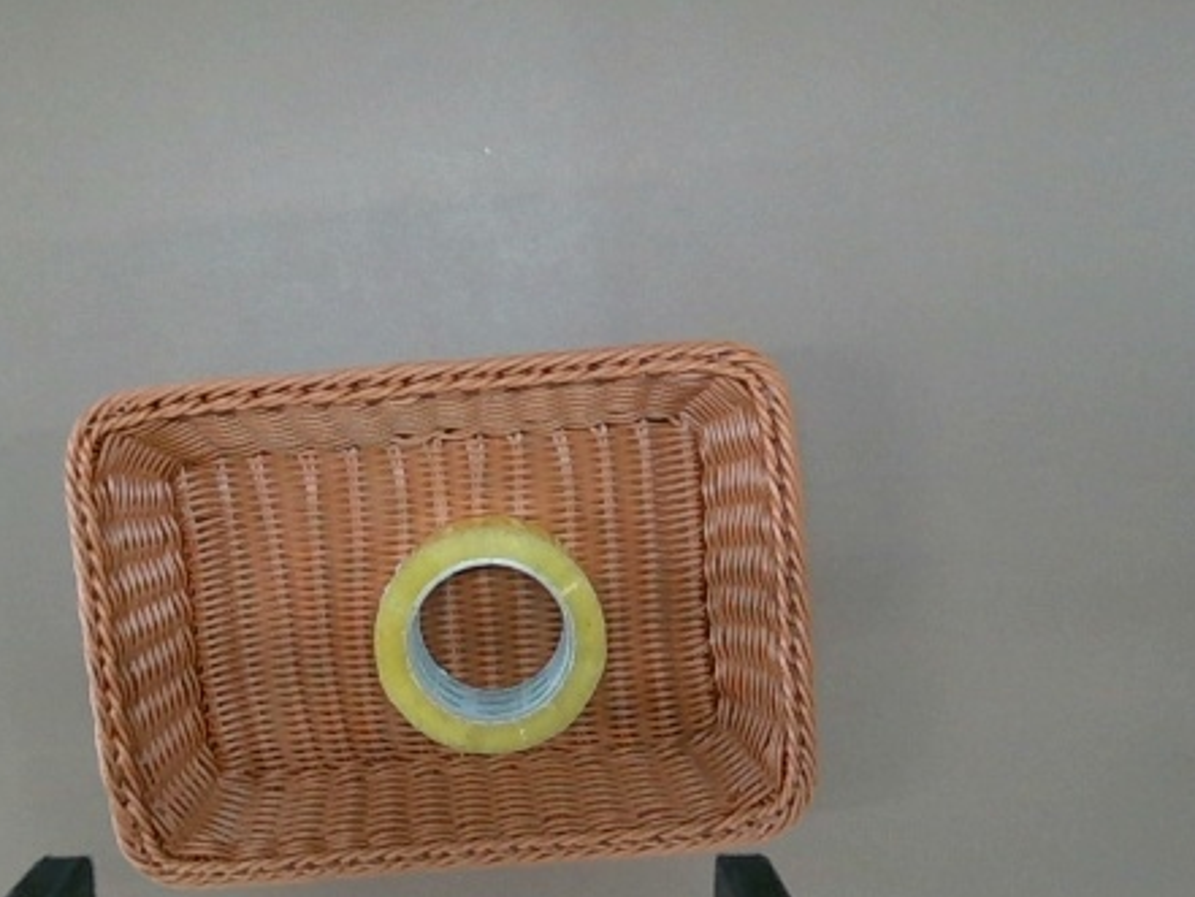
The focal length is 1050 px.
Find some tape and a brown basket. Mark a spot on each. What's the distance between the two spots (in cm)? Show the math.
Tape: pixel (486, 722), depth ≈ 51.4 cm
Brown basket: pixel (245, 513), depth ≈ 55.5 cm
Gap across the image ≈ 16.2 cm
Depth gap = 55.5 - 51.4 = 4.1 cm
Straight-line distance = √(gap across the image² + depth gap²) = √(16.2² + 4.1²) = 16.7 cm
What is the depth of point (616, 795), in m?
0.533
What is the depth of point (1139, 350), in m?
0.550
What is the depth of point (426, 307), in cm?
55.1
